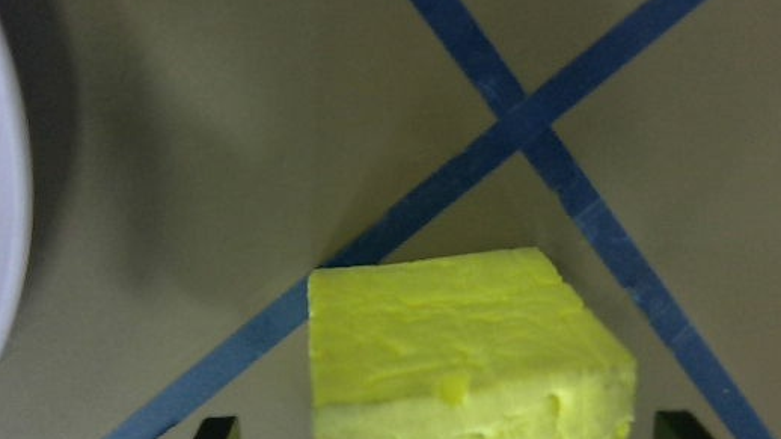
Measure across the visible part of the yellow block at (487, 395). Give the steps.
Real size ≈ 6.1 cm
Edges: (312, 395), (635, 395)
Apparent size = 635 − 312 = 323 px
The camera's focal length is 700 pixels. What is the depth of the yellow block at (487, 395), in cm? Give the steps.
Distance from the camera = focal length × real size / apparent size = 700 × 6.1 / 323 = 13.2 cm
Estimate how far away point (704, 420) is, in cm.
21.0
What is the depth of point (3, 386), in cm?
17.7
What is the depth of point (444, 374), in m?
0.13
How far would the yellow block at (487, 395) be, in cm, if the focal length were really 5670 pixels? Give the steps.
Distance from the camera = focal length × real size / apparent size = 5670 × 6.1 / 323 = 107.1 cm
